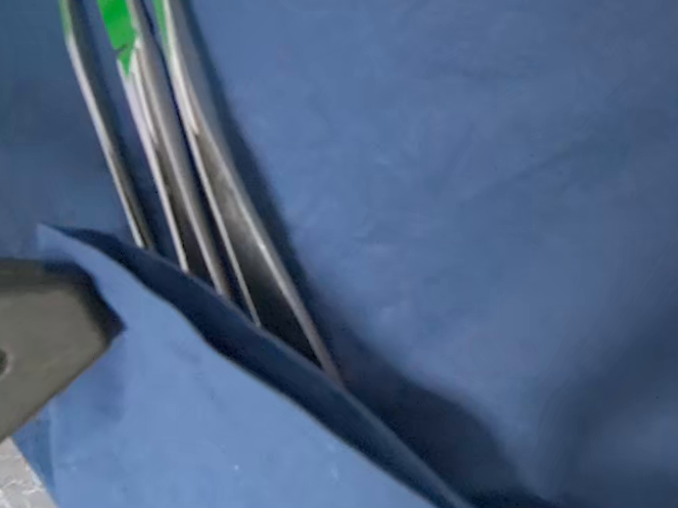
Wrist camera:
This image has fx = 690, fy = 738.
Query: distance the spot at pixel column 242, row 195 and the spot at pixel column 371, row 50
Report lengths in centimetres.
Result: approximately 4.0 cm
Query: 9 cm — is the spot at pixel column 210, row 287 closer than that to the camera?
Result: nope
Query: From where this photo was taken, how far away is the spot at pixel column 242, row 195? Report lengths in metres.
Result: approximately 0.138 m
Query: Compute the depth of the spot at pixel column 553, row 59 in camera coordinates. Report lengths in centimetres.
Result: approximately 8.8 cm
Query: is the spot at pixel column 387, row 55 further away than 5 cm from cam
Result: yep
